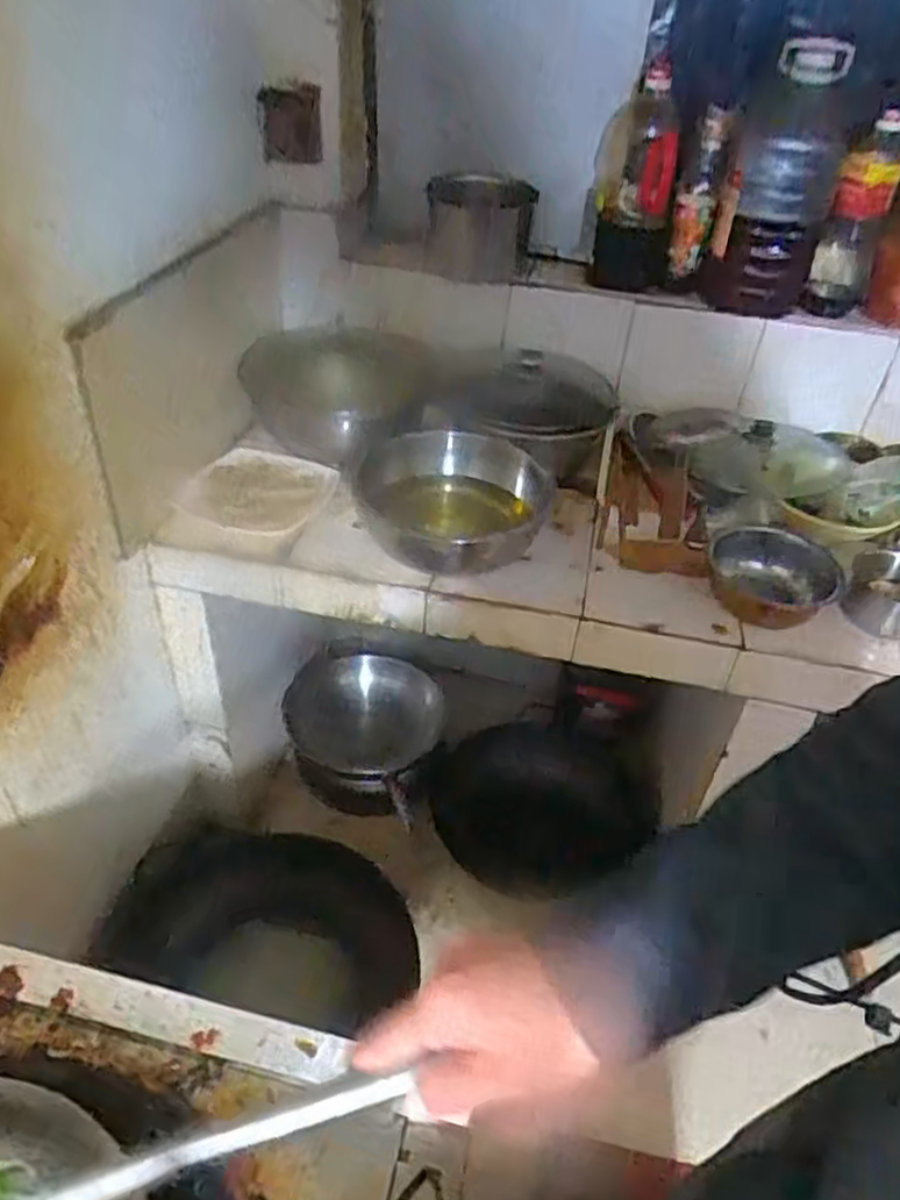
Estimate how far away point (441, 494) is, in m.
1.048
